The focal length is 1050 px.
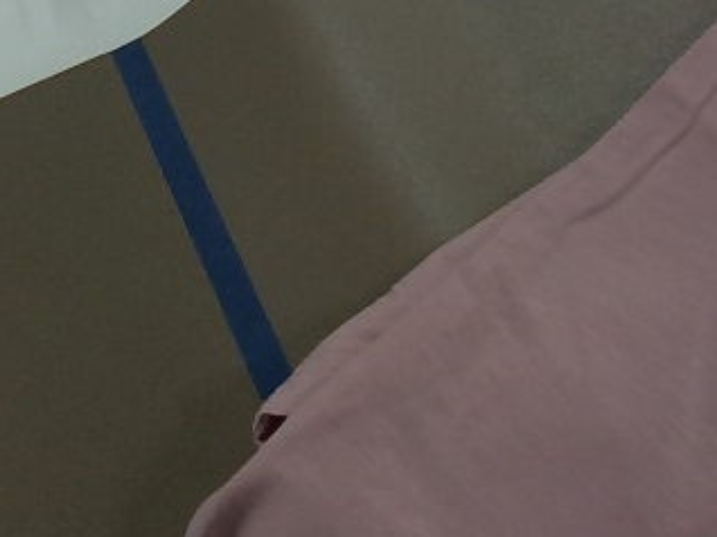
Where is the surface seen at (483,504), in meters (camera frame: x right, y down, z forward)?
(0.029, 0.054, 0.246)

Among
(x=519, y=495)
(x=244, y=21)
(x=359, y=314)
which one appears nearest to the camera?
(x=519, y=495)

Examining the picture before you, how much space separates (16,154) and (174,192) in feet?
0.170

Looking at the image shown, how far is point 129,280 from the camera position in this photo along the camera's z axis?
28.2 centimetres

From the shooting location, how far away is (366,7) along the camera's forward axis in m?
0.312

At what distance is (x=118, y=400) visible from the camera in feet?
0.879

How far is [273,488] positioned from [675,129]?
14.1cm

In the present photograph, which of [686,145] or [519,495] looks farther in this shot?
[686,145]

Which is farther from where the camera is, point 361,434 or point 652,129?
point 652,129

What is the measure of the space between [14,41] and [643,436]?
1.106ft

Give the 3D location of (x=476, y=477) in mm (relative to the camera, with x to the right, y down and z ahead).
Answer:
(28, 49, 249)

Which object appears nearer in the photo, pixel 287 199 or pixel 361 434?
pixel 361 434

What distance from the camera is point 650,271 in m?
0.266

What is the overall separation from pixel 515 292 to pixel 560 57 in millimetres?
74

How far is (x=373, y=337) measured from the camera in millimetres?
262

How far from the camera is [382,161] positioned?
0.289 meters

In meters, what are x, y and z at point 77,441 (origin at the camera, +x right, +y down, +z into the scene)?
(-0.071, 0.043, 0.264)

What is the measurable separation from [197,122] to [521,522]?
0.143 m

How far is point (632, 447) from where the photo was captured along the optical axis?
24.8 centimetres

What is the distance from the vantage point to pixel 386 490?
249mm

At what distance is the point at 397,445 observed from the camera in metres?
0.253

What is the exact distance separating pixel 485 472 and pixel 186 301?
90 millimetres

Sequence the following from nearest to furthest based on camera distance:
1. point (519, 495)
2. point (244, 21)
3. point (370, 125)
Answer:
1. point (519, 495)
2. point (370, 125)
3. point (244, 21)
